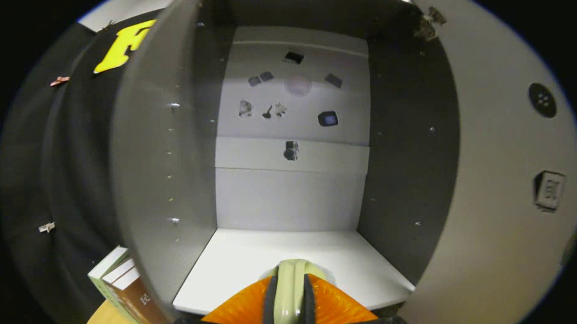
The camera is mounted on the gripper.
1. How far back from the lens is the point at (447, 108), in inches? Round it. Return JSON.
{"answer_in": 7}
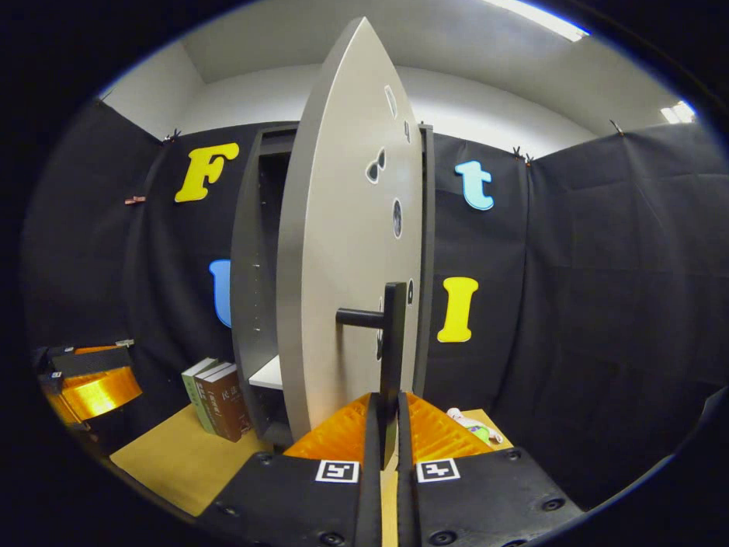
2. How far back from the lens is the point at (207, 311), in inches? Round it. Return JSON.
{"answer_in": 29}
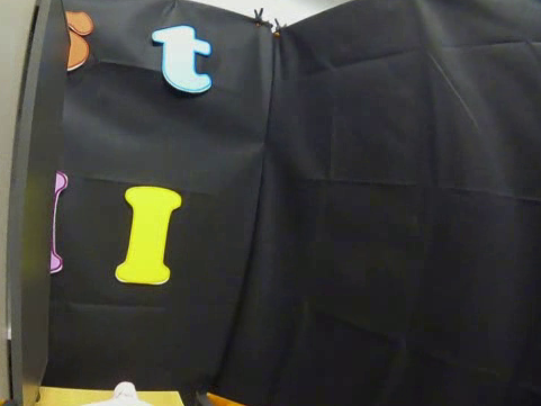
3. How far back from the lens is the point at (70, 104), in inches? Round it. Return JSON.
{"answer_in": 31}
